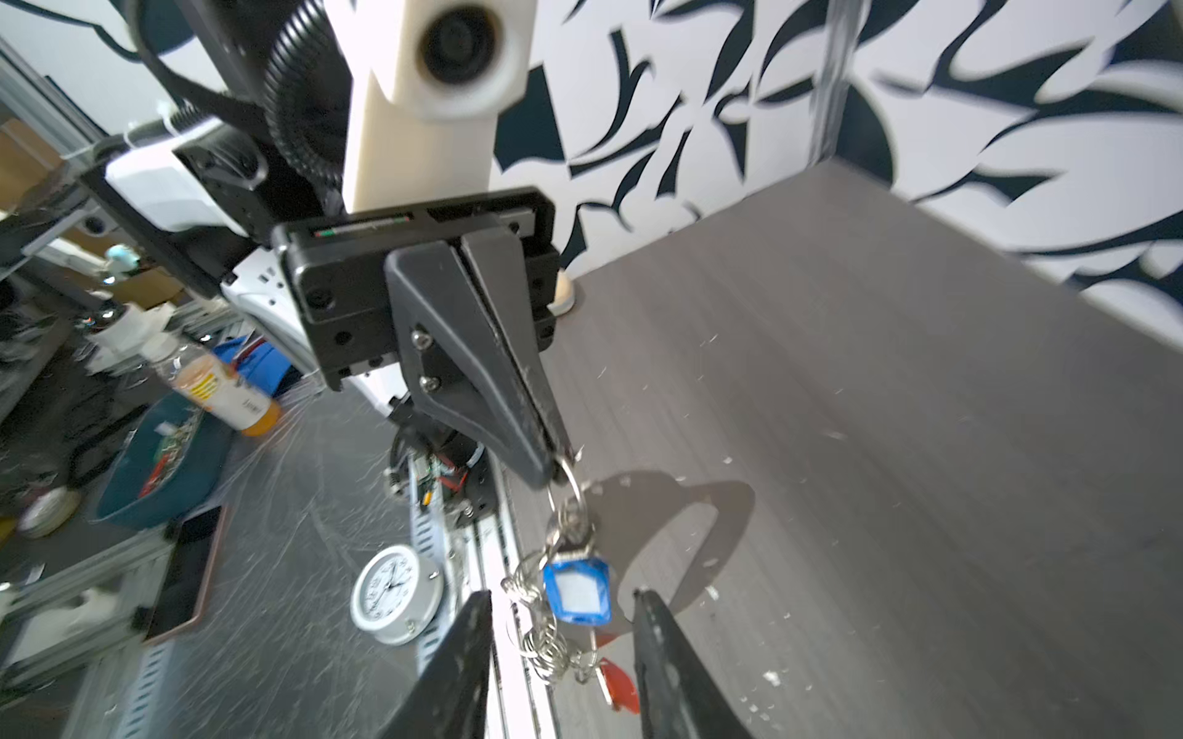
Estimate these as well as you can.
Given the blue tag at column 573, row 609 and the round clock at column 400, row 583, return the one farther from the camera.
The round clock.
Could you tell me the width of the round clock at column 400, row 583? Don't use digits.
Nine centimetres.
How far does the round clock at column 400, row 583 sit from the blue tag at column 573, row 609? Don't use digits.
Thirty-nine centimetres.
